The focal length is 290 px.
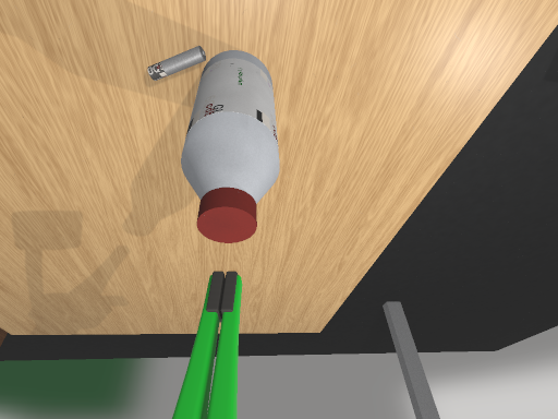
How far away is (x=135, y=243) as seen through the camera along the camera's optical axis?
39.9 cm

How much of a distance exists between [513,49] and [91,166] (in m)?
0.390

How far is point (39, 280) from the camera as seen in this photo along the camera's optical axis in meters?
0.459

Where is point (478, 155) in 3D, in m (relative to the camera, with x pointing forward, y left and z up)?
(1.569, -1.075, 0.290)

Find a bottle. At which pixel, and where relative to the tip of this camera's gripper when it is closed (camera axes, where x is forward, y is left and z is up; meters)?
(231,145), offset (0.023, 0.002, 0.064)

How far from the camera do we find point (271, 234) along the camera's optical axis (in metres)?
0.400

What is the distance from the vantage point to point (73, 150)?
278mm

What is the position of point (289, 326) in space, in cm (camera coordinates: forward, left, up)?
(68.3, -2.4, -27.4)

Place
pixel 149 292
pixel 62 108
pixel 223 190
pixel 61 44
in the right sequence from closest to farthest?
pixel 223 190, pixel 61 44, pixel 62 108, pixel 149 292

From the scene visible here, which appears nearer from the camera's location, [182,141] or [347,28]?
[347,28]

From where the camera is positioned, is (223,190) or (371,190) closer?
(223,190)

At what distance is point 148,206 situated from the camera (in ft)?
1.129

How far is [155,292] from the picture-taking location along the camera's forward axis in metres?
0.513

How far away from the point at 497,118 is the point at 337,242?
144.9 cm

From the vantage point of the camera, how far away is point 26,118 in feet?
0.823

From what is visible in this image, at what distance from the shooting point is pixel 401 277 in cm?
262.1

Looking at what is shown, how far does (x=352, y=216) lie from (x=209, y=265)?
0.230 meters

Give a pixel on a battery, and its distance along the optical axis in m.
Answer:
[177,63], 0.214 m

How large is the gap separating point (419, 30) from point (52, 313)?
71.1cm
